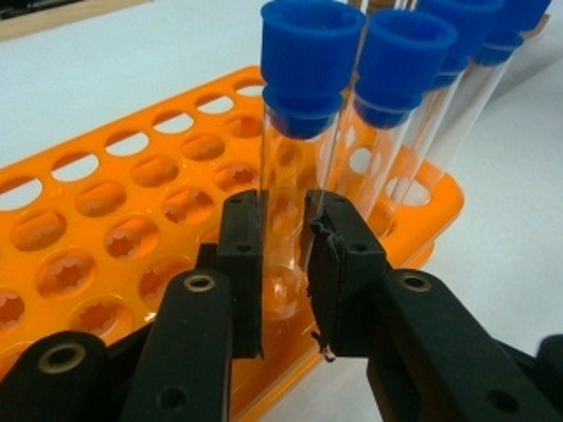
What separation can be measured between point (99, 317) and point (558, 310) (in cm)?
18.5

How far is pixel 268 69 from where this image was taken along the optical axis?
57 mm

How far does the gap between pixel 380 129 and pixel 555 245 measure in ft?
0.561

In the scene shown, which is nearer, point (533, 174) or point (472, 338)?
point (472, 338)

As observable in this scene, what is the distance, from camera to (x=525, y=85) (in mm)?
299

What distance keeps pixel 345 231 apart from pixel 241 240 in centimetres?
2.1

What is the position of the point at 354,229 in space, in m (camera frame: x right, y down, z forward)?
(0.015, 0.004, 0.079)

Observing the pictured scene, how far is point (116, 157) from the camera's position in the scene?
147mm

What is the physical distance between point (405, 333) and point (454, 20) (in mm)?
60

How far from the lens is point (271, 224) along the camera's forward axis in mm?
79

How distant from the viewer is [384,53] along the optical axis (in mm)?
70

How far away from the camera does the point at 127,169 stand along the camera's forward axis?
143 mm

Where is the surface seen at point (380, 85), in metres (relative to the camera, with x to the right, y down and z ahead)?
(0.017, -0.021, 0.067)

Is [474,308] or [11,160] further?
[11,160]

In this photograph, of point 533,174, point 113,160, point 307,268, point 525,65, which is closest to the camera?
point 307,268

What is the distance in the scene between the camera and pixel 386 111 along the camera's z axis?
0.231 feet

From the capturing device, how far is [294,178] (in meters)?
0.071

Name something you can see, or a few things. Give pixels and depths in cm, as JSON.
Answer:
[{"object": "tube", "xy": [289, 176], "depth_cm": 7.0}, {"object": "orange rack", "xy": [51, 255], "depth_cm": 11.5}]
